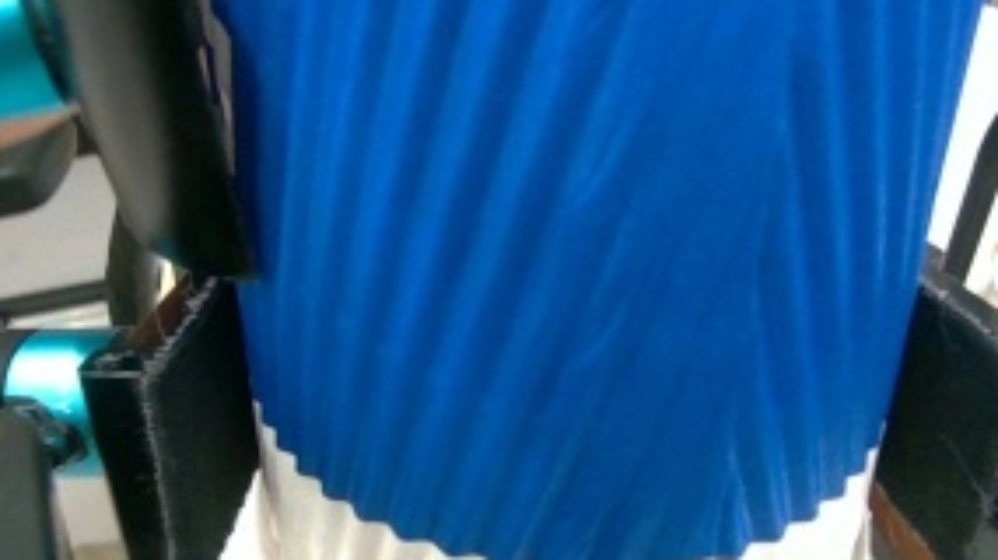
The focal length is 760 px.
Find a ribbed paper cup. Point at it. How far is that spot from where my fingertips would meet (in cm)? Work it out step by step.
Where the fingertips would meet: pixel (546, 354), depth ~ 11.2 cm
Ribbed paper cup: pixel (597, 96), depth ~ 5.6 cm
Ahead = object depth - fingertip depth = 5.6 - 11.2 = -5.6 cm
Right of the fingertips ~ -0.1 cm
Down from the fingertips ~ -2.2 cm
Distance = sqrt(ahead**2 + right**2 + down**2) = sqrt((-5.6)**2 + (-0.1)**2 + (-2.2)**2) = 6.0 cm
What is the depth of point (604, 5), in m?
0.054
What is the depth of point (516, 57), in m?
0.056
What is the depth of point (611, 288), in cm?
6.2
